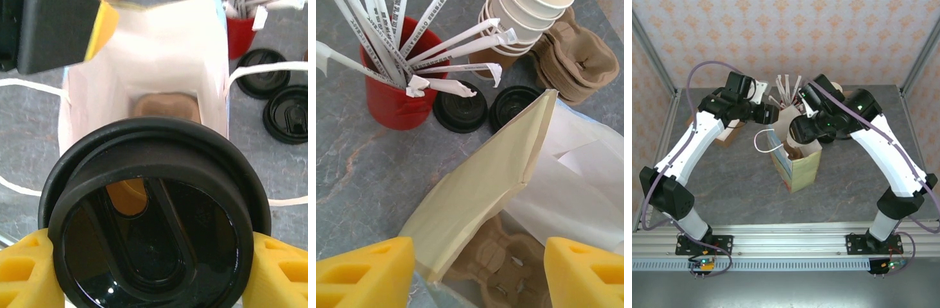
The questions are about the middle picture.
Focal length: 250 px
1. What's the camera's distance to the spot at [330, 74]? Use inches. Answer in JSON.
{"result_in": 14.1}
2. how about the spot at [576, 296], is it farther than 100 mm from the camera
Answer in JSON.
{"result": false}
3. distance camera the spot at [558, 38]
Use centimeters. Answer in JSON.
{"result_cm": 39.3}
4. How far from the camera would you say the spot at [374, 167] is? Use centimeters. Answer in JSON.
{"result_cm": 34.3}
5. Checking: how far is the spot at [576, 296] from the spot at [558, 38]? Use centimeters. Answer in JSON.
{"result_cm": 41.1}
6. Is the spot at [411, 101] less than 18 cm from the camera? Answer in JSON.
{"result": false}
